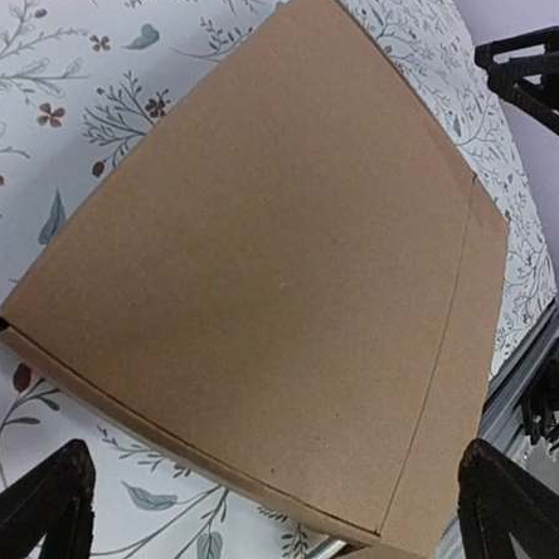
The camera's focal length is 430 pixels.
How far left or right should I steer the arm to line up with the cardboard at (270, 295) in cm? 0.3 centimeters left
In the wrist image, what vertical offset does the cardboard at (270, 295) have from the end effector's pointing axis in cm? 0.6 centimeters up
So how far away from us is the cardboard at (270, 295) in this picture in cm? 15.6 centimeters
